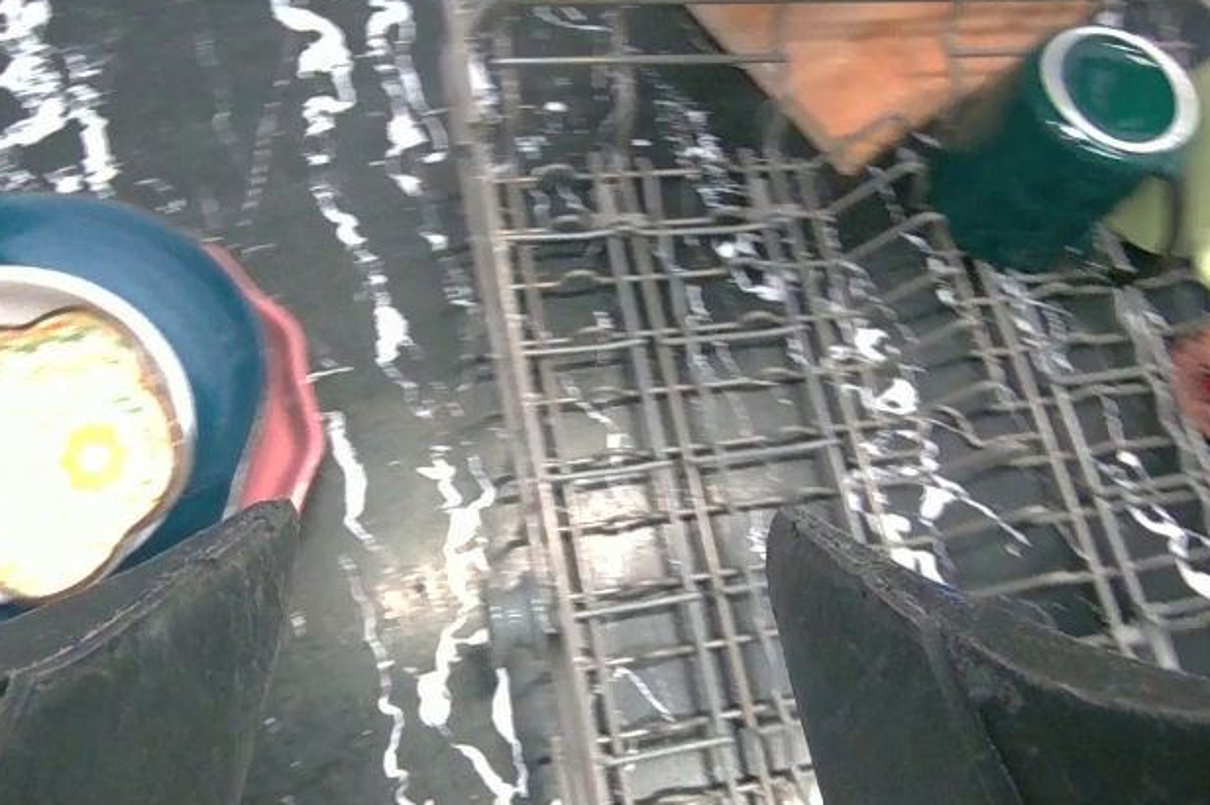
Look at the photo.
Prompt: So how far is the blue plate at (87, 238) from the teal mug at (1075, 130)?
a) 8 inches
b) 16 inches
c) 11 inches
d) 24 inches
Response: b

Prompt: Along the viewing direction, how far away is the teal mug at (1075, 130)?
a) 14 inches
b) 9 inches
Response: a

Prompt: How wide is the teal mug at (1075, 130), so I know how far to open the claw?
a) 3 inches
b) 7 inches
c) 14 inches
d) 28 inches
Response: a

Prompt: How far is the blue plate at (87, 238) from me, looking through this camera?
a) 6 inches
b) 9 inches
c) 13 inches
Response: c

